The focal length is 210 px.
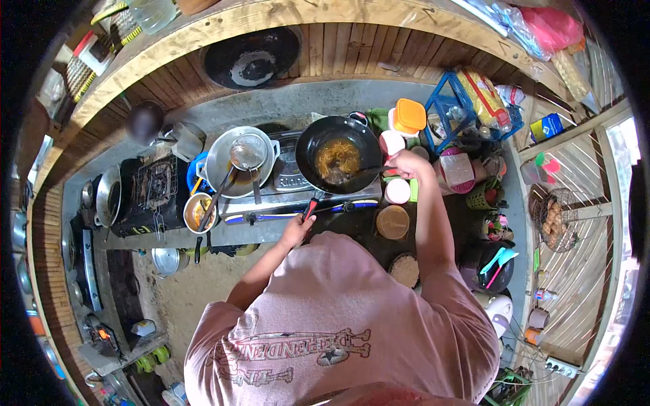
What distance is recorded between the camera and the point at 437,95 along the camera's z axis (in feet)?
2.584

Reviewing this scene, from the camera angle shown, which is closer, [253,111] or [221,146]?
[221,146]

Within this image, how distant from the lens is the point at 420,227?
19.03 inches

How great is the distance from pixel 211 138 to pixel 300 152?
2.099ft

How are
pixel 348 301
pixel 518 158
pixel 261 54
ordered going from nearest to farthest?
pixel 348 301
pixel 261 54
pixel 518 158

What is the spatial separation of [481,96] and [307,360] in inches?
34.56

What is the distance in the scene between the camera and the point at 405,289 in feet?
1.050

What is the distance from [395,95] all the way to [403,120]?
0.452 ft

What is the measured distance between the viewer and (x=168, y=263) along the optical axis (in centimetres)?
132.5

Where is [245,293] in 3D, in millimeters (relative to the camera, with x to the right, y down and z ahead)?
(-216, 216, 480)

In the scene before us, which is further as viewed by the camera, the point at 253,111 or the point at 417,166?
the point at 253,111

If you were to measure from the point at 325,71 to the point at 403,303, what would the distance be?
81.1 cm

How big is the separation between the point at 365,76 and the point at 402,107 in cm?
24.3

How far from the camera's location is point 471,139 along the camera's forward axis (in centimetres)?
89.6

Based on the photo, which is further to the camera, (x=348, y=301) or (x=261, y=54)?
(x=261, y=54)

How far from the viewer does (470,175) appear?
2.553 feet

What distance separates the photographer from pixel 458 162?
777 millimetres

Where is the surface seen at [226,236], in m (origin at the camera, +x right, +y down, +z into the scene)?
(-0.491, 0.124, 0.911)

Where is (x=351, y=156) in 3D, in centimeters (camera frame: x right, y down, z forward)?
(9.5, -21.9, 81.6)

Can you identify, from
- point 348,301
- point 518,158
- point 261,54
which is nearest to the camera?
point 348,301

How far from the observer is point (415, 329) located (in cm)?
22.7

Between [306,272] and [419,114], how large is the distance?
2.876ft

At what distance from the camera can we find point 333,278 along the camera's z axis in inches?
13.93
